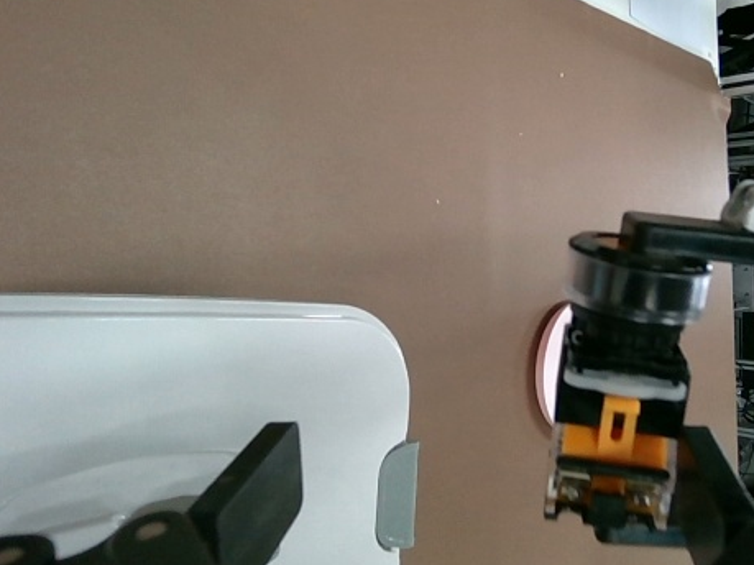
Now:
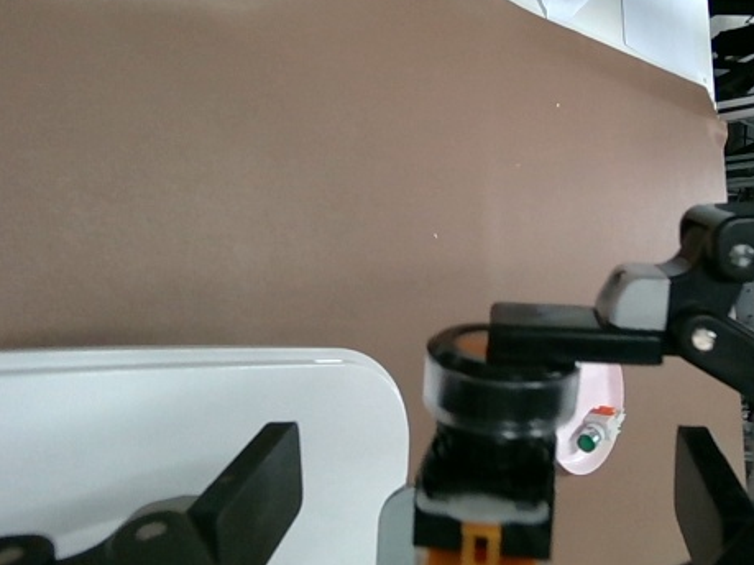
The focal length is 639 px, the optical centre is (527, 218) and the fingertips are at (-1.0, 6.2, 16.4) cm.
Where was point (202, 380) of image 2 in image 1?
[209, 331]
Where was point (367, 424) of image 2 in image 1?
[369, 383]
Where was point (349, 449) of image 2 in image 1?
[352, 406]
